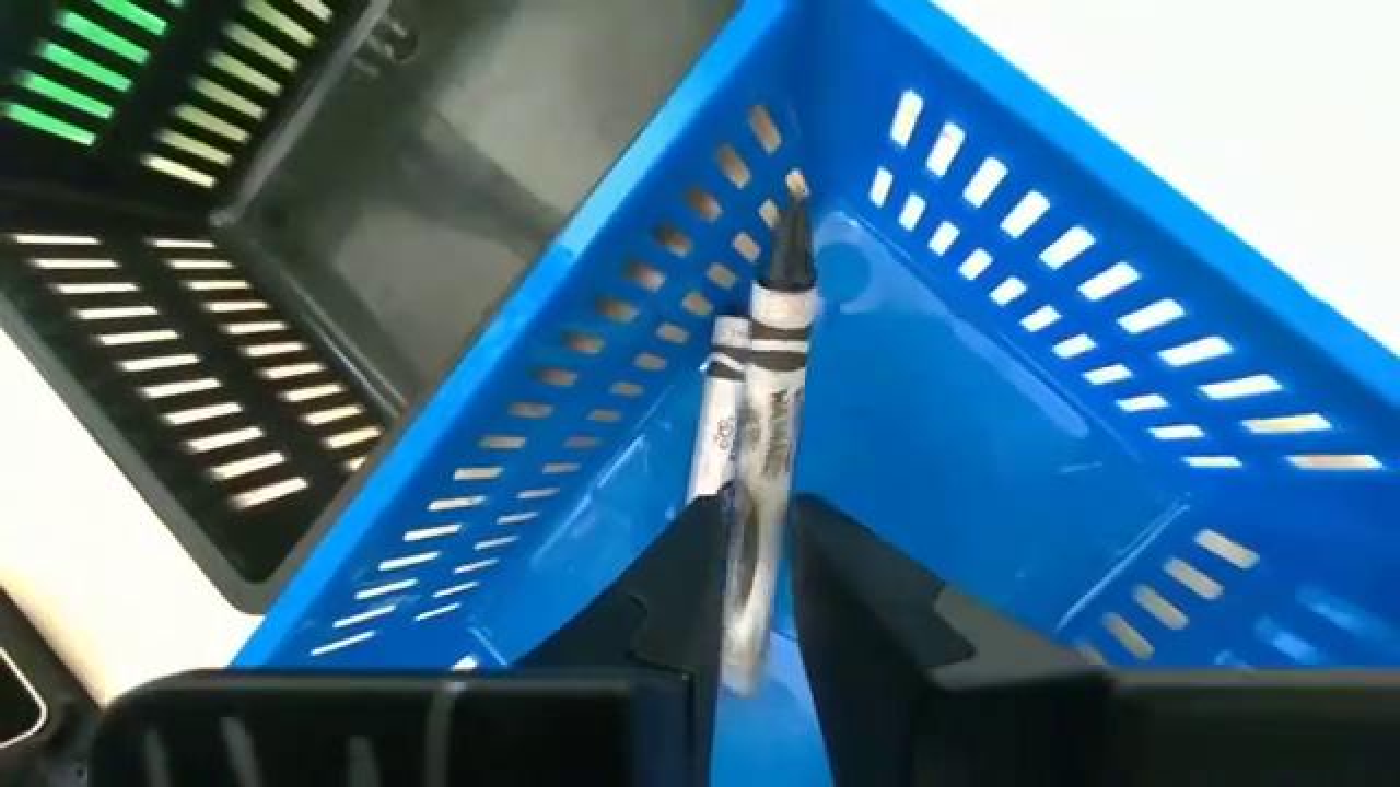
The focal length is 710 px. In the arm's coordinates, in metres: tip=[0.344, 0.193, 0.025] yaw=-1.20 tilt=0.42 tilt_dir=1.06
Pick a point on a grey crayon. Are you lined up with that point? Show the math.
Grey crayon: pixel (779, 390)
Going straight down, the gripper lands at: (764, 519)
Offset right in the image ≈ 0.004 m
Offset up in the image ≈ 0.020 m
Image right, in the arm's axes = (cos(yaw), sin(yaw)) = (cos(-1.20), sin(-1.20)) = (0.362, -0.932)
Image up, in the arm's axes = (-sin(yaw), cos(yaw)) = (0.932, 0.362)
Move = offset right × image right + offset up × image up = 0.004 × (0.362, -0.932) + 0.020 × (0.932, 0.362) = (0.020, 0.004) m
Goal = tip + move = (0.344, 0.193) + (0.020, 0.004) = (0.364, 0.197) m
Distance to move = √(0.020² + 0.004²) = 0.02040 m
Lined up (within 0.02 m)? 0.02040 ≥ 0.02, so no
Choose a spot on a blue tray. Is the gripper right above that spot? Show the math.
Blue tray: pixel (1105, 425)
Going straight down, the gripper lands at: (764, 519)
Offset right in the image ≈ 0.055 m
Offset up in the image ≈ 0.013 m
Image right, in the arm's axes = (cos(yaw), sin(yaw)) = (cos(-1.20), sin(-1.20)) = (0.362, -0.932)
Image up, in the arm's axes = (-sin(yaw), cos(yaw)) = (0.932, 0.362)
Move = offset right × image right + offset up × image up = 0.055 × (0.362, -0.932) + 0.013 × (0.932, 0.362) = (0.032, -0.047) m
Goal = tip + move = (0.344, 0.193) + (0.032, -0.047) = (0.376, 0.146) m
Distance to move = √(0.032² + (-0.047)²) = 0.057 m
Lined up (within 0.02 m)? 0.057 ≥ 0.02, so no
